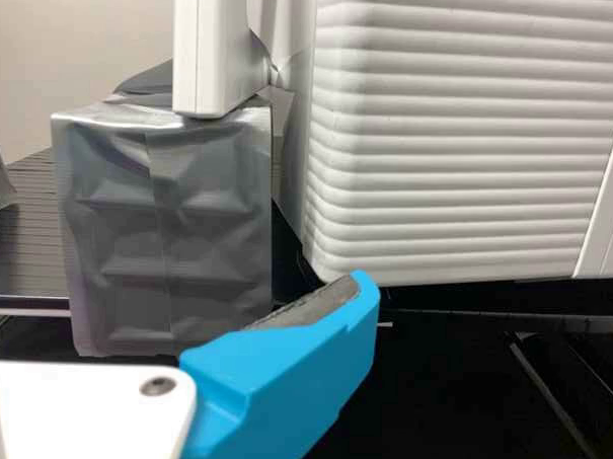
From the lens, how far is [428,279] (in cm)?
20.6

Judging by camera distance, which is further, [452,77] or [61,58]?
[61,58]

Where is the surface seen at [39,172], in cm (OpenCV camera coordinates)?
(-32.2, -6.8, 53.3)

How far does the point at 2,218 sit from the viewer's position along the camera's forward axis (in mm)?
426

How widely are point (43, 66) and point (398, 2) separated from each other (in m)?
0.88

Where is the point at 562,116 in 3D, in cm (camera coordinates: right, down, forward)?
(10.2, -4.5, 17.9)

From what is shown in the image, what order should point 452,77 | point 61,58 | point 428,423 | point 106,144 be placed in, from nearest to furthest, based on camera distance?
point 452,77 < point 106,144 < point 428,423 < point 61,58

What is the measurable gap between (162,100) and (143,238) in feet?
0.23

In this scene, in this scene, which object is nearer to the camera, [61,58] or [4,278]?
[4,278]

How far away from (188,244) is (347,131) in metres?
0.10

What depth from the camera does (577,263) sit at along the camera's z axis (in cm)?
21.4

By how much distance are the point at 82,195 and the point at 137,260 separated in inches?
1.57

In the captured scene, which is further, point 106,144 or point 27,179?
point 27,179

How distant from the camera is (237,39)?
0.20 meters

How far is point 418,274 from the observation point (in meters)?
0.20

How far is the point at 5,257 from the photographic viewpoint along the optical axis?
359 millimetres

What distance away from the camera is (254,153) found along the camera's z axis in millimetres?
193

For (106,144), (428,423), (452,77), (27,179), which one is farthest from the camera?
(27,179)

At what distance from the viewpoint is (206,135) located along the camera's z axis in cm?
19.0

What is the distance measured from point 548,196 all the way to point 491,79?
61 mm

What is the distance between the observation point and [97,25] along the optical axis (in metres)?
0.79

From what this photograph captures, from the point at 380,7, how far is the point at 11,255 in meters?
0.35

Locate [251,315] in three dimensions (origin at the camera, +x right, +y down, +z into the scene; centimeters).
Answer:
(-2.8, 4.5, 22.8)
